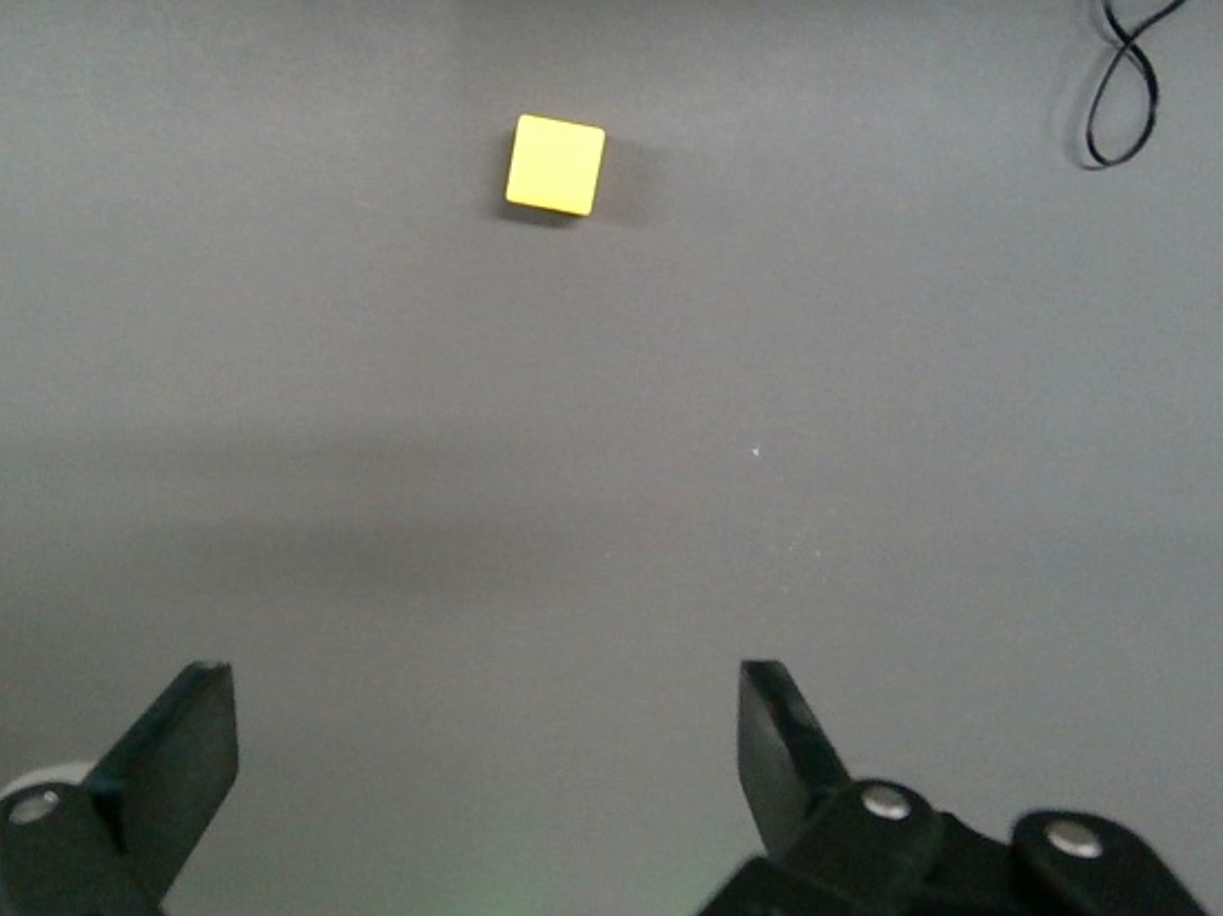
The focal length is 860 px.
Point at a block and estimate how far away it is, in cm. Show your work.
Location: (557, 156)
Opposite edges: (547, 210), (563, 120)
Apparent size = sqrt((563 - 547)**2 + (210 - 120)**2) = 91 px
Physical size ~ 5.2 cm
Distance = focal length * physical size / apparent size = 860 * 5.2 / 91 = 49.1 cm
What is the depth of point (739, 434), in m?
0.58
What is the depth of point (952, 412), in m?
0.56
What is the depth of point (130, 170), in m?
0.57
